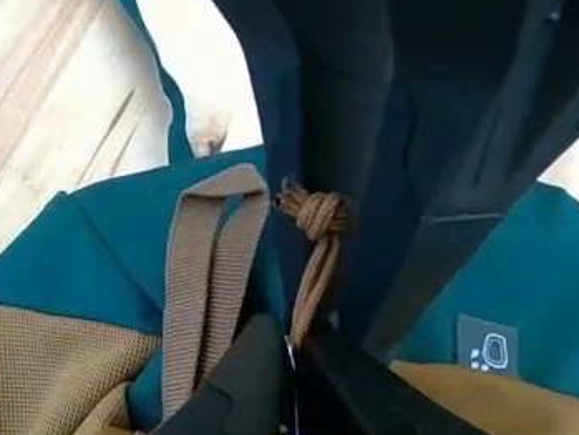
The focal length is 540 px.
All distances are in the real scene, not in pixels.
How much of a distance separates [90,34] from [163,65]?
4.1cm

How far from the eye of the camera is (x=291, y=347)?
3.58 inches

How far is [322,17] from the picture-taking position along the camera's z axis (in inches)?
3.77

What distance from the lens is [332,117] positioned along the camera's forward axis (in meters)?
0.10

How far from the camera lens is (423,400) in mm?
71

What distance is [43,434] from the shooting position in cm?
13.4

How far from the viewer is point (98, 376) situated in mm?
143

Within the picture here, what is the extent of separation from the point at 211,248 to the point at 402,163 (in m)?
0.06

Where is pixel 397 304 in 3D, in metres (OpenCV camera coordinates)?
(0.018, 0.015, 0.094)

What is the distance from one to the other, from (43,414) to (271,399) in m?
0.10

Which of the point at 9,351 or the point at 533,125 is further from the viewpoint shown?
the point at 9,351

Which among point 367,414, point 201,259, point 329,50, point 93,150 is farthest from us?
point 93,150

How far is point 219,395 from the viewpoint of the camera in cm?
6.9

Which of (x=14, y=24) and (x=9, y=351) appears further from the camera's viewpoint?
(x=14, y=24)

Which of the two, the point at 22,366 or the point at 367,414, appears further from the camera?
the point at 22,366

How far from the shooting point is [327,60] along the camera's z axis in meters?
0.10

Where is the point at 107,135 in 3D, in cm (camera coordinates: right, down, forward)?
(-9.0, -4.0, 26.2)

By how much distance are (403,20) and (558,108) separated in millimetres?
24

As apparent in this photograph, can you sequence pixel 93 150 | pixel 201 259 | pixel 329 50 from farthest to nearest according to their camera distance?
pixel 93 150
pixel 201 259
pixel 329 50

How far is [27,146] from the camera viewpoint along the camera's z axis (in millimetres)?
245

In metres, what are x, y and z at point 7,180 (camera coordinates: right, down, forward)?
(-0.129, -0.017, 0.236)

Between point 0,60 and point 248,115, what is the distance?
0.415ft

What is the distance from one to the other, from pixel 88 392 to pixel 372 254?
95 millimetres
